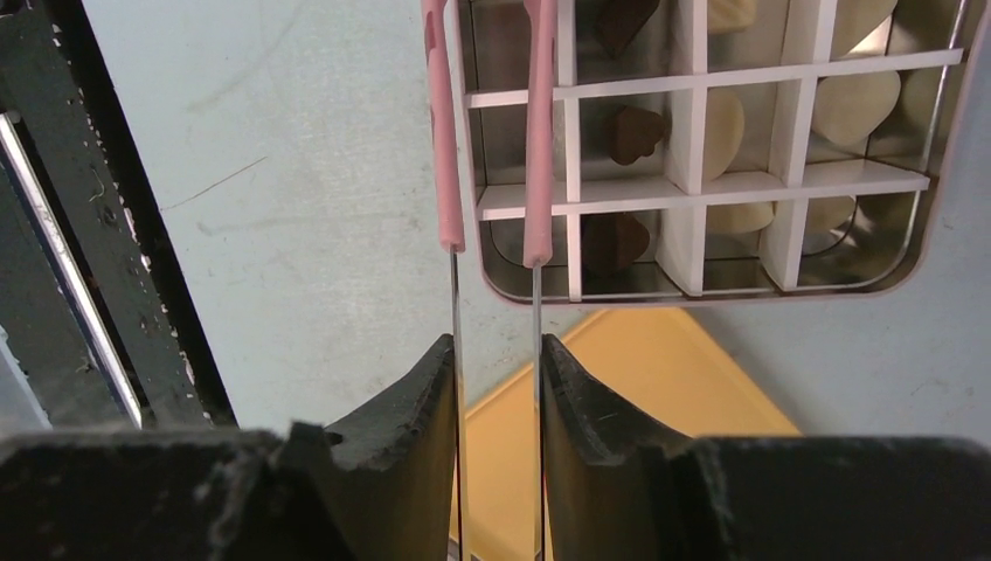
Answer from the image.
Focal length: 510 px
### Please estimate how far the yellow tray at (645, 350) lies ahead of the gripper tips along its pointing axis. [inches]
2.8

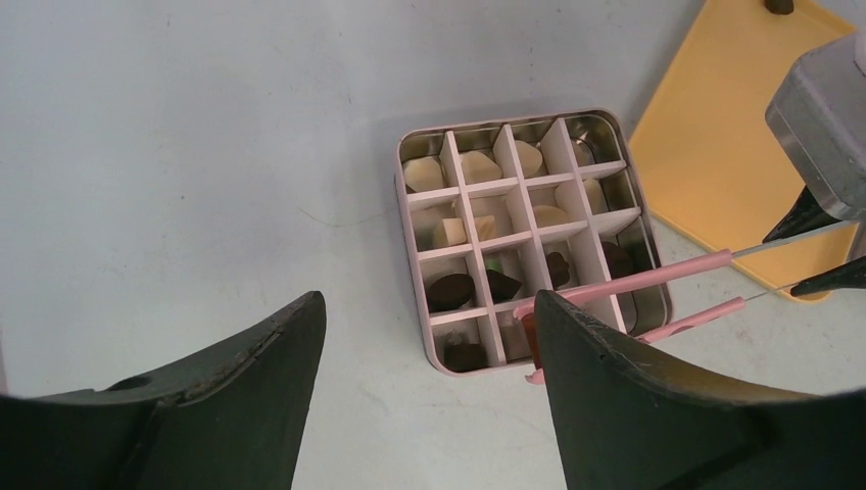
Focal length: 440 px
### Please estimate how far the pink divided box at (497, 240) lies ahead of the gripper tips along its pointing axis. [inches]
5.0

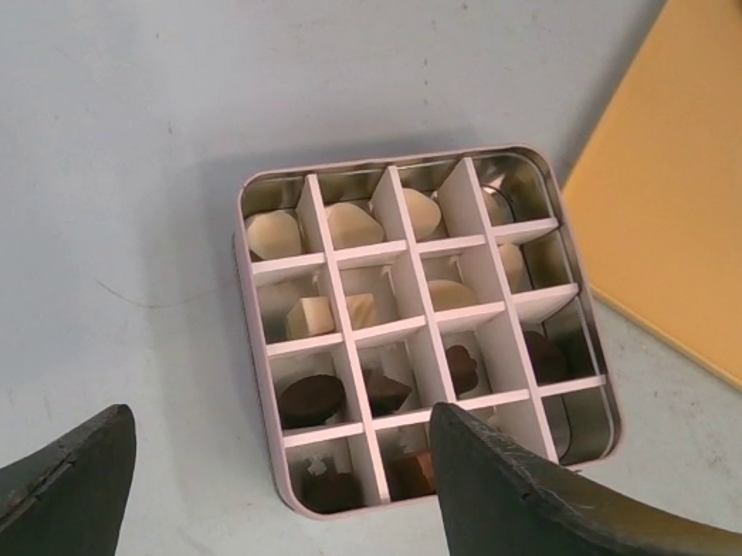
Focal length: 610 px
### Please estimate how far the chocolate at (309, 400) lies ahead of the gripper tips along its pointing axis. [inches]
4.1

